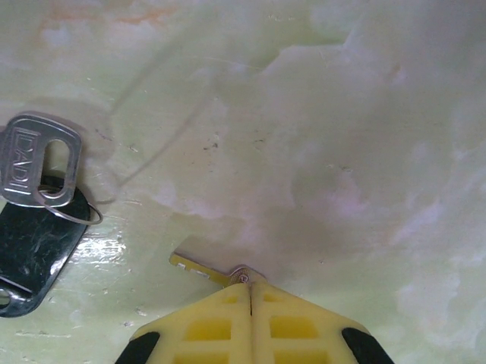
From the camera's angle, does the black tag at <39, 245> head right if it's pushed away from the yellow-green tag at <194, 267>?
no
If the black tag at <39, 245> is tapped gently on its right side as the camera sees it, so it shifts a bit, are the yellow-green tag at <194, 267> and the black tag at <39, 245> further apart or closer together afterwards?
further apart
